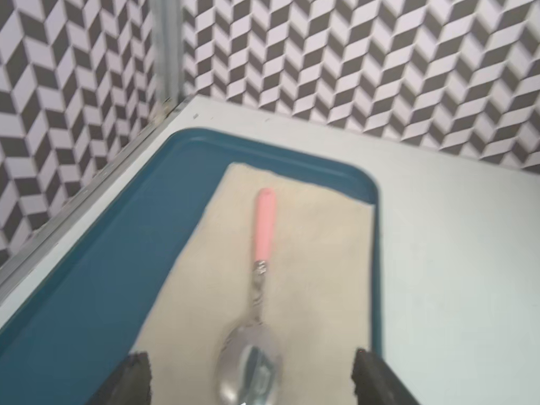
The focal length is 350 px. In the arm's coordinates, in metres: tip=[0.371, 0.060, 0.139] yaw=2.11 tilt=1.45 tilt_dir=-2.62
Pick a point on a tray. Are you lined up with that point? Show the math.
Tray: at (55, 315)
Going straight down, the gripper lands: below the picture
Offset right in the picture ≈ -0.116 m
Offset up in the picture ≈ 0.103 m
Picture right, in the arm's axes = (cos(yaw), sin(yaw)) = (cos(2.11), sin(2.11)) = (-0.513, 0.858)
Picture up, in the arm's axes = (-sin(yaw), cos(yaw)) = (-0.858, -0.513)
Move = offset right × picture right + offset up × picture up = -0.116 × (-0.513, 0.858) + 0.103 × (-0.858, -0.513) = (-0.029, -0.152) m
New position = tip + move = (0.371, 0.060) + (-0.029, -0.152) = (0.342, -0.092) m
Distance to move = √((-0.029)² + (-0.152)²) = 0.155 m
Lined up (within 0.02 m)? 0.155 ≥ 0.02, so no
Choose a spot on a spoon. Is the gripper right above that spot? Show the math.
Spoon: at (259, 292)
Going straight down, the gripper lands: below the picture
Offset right in the picture ≈ 0.029 m
Offset up in the picture ≈ 0.105 m
Picture right, in the arm's axes = (cos(yaw), sin(yaw)) = (cos(2.11), sin(2.11)) = (-0.513, 0.858)
Picture up, in the arm's axes = (-sin(yaw), cos(yaw)) = (-0.858, -0.513)
Move = offset right × picture right + offset up × picture up = 0.029 × (-0.513, 0.858) + 0.105 × (-0.858, -0.513) = (-0.105, -0.029) m
New position = tip + move = (0.371, 0.060) + (-0.105, -0.029) = (0.266, 0.031) m
Distance to move = √((-0.105)² + (-0.029)²) = 0.109 m
Lined up (within 0.02 m)? 0.109 ≥ 0.02, so no
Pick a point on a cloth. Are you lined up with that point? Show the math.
Cloth: at (313, 259)
Going straight down, the gripper lands: below the picture
Offset right in the picture ≈ 0.072 m
Offset up in the picture ≈ 0.133 m
Picture right, in the arm's axes = (cos(yaw), sin(yaw)) = (cos(2.11), sin(2.11)) = (-0.513, 0.858)
Picture up, in the arm's axes = (-sin(yaw), cos(yaw)) = (-0.858, -0.513)
Move = offset right × picture right + offset up × picture up = 0.072 × (-0.513, 0.858) + 0.133 × (-0.858, -0.513) = (-0.151, -0.006) m
New position = tip + move = (0.371, 0.060) + (-0.151, -0.006) = (0.220, 0.054) m
Distance to move = √((-0.151)² + (-0.006)²) = 0.151 m
Lined up (within 0.02 m)? 0.151 ≥ 0.02, so no
